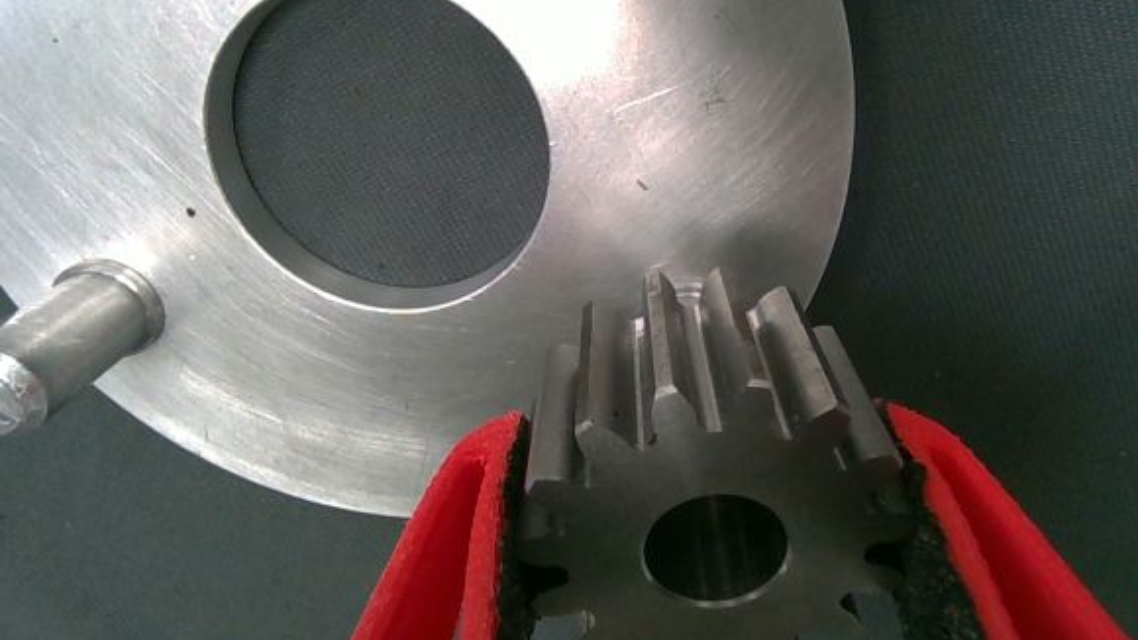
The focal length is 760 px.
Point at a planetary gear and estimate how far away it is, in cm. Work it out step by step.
Pixel: (715, 523)
Endpoints: (529, 461), (897, 492)
Size in pixels = √((897 - 529)² + (492 - 461)²) = 369 px
True size ≈ 3.9 cm
Depth = focal length · true size / size in pixels = 760 · 3.9 / 369 = 8.0 cm
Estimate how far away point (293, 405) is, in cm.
12.6
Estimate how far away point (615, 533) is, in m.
0.078
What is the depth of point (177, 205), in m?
0.112
